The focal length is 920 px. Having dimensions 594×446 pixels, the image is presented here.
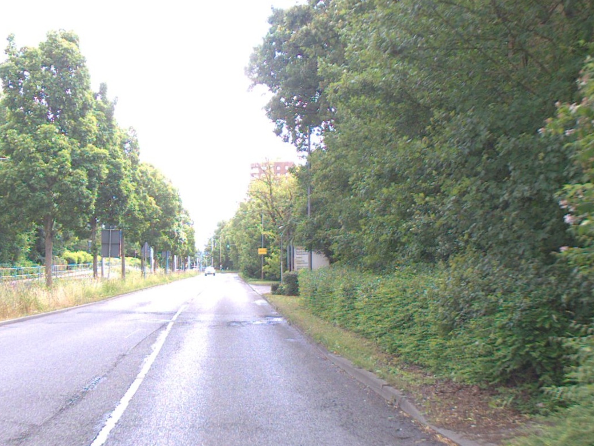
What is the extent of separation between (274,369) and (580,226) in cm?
875

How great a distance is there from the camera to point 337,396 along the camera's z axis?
11.4 m

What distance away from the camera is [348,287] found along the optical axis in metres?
20.0

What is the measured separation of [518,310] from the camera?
960cm

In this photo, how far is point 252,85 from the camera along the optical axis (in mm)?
30311

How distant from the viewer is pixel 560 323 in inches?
375

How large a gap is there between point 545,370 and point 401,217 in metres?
6.72

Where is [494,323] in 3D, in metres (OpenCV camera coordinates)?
(2.11, 1.03, 10.05)

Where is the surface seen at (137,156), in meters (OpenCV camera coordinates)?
(-10.82, -4.30, 62.33)

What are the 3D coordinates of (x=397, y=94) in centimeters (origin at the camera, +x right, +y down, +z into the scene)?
(146, -179, 1370)

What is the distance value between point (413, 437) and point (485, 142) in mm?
3790

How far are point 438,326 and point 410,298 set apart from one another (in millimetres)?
1736

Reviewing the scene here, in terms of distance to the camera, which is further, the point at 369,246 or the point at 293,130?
the point at 293,130

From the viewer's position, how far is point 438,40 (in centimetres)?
1107

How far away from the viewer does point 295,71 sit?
28.7 m

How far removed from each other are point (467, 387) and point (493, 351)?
2.01 feet

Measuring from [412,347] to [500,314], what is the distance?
356cm

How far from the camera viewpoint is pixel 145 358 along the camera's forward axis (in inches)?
614

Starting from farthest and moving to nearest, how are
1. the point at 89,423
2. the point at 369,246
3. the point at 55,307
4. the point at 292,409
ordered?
the point at 55,307 > the point at 369,246 > the point at 292,409 > the point at 89,423

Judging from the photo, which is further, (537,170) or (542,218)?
(542,218)

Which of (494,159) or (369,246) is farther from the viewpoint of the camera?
(369,246)

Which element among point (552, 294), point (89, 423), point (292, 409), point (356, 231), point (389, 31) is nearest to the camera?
point (89, 423)

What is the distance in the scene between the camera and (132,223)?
61.9 metres
